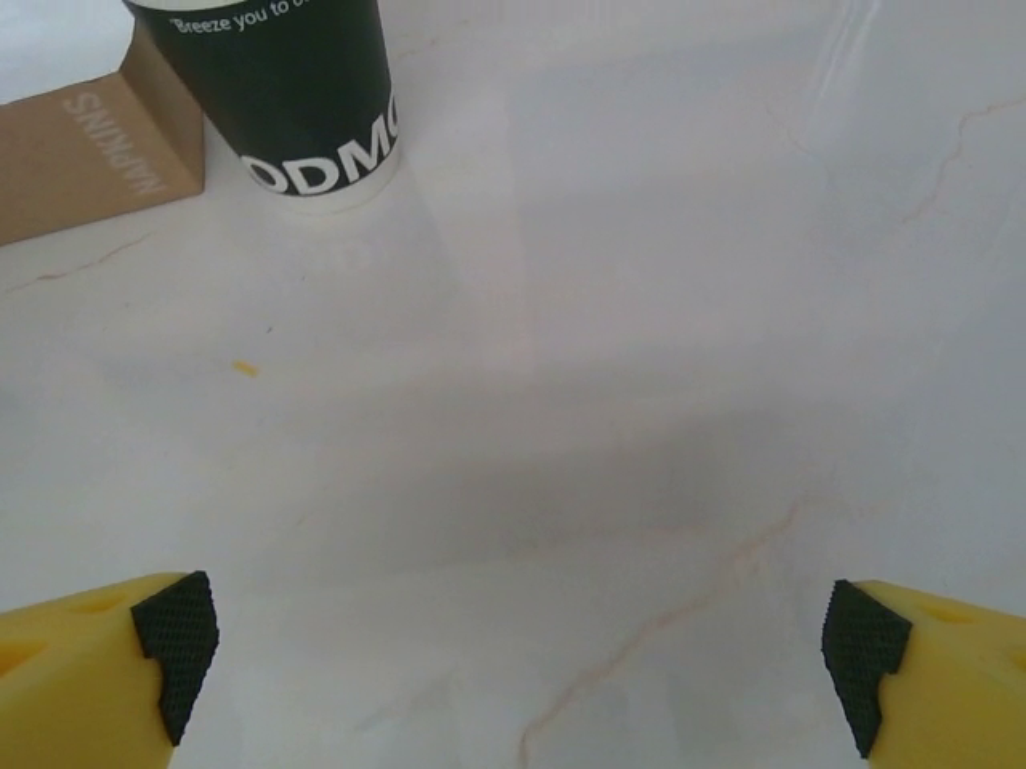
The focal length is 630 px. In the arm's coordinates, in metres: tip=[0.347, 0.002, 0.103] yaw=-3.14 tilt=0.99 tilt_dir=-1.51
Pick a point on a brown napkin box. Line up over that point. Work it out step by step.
Brown napkin box: pixel (96, 144)
Going straight down, the gripper lands at: (542, 669)
Offset right in the picture ≈ -0.171 m
Offset up in the picture ≈ 0.182 m
Picture right, in the arm's axes = (cos(yaw), sin(yaw)) = (cos(-3.14), sin(-3.14)) = (-1.000, -0.002)
Picture up, in the arm's axes = (-sin(yaw), cos(yaw)) = (0.002, -1.000)
Move = offset right × picture right + offset up × picture up = -0.171 × (-1.000, -0.002) + 0.182 × (0.002, -1.000) = (0.171, -0.182) m
New position = tip + move = (0.347, 0.002) + (0.171, -0.182) = (0.518, -0.180) m
Length of the move = √(0.171² + (-0.182)²) = 0.250 m
Lined up to begin with (within 0.02 m)? 0.250 ≥ 0.02, so no
